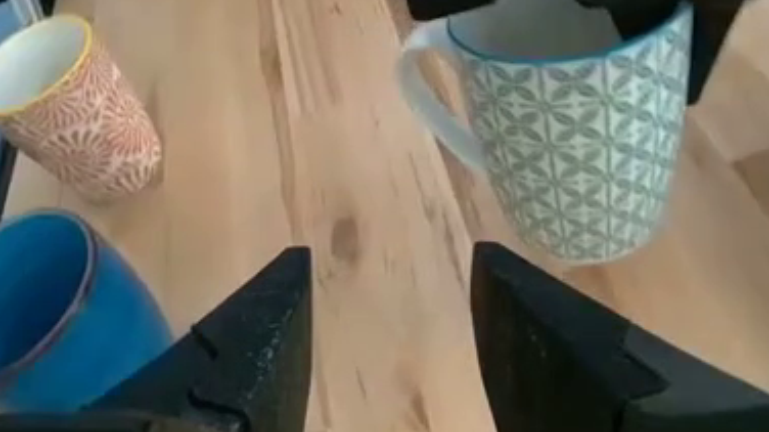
Operator: How much is the width of the mug seen at (52,93)? Round it.
Robot: 3 inches
Operator: What does the mug seen at (52,93) measure lengthwise? Round it.
Robot: 5 inches
Operator: What's the range from the camera to the mug seen at (52,93)? Round it.
Robot: 15 inches
